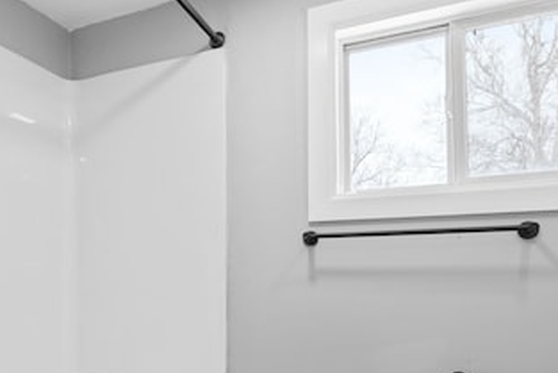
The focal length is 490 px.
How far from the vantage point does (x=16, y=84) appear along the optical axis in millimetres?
2034

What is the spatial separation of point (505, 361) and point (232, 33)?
160 cm

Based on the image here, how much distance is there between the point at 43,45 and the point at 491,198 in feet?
6.46

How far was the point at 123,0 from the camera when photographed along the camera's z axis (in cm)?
225

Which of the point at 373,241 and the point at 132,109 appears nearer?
the point at 373,241

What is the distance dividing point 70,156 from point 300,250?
3.99 feet

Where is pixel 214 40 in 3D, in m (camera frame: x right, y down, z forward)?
(-0.28, -0.59, 2.14)

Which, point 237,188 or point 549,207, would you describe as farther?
point 237,188

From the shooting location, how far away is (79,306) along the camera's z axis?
7.16 feet

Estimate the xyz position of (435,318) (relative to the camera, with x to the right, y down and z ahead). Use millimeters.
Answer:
(526, 466, 1792)

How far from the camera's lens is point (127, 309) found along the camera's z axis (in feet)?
6.90

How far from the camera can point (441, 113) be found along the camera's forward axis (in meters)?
2.02

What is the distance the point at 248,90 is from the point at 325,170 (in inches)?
18.7

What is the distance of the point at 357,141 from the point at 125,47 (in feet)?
3.77

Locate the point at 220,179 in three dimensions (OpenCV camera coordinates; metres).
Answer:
(-0.26, -0.02, 2.08)

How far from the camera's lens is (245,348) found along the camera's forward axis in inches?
76.7

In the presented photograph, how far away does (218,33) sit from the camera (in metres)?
2.18

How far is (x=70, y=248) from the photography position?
2.22 metres

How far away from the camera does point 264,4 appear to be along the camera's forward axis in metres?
2.16

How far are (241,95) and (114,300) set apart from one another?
1.06 metres
